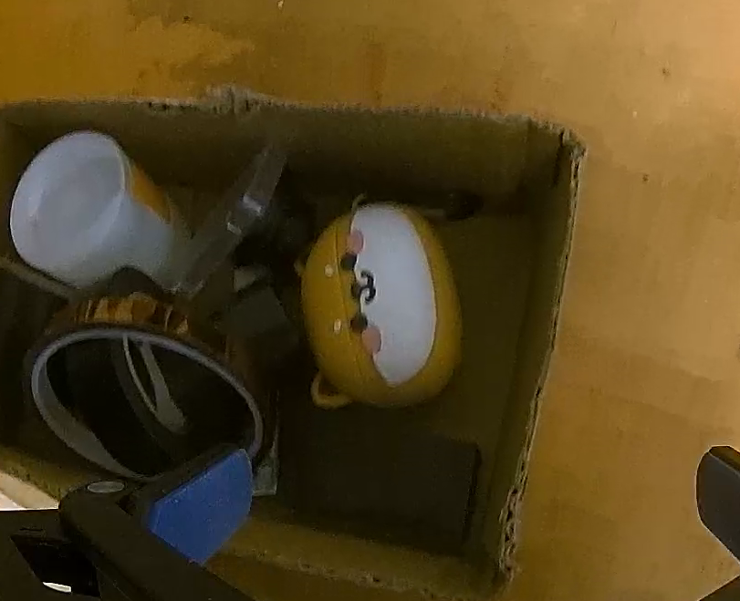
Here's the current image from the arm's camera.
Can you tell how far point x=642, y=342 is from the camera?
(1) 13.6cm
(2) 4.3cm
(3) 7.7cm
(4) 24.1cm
4
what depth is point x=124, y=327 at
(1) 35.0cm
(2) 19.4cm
2
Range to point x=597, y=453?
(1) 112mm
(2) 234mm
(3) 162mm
2
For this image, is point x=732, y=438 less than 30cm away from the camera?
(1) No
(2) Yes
2
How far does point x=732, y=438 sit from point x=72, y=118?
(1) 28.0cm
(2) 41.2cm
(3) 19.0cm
1
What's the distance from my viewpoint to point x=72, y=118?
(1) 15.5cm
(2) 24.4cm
2
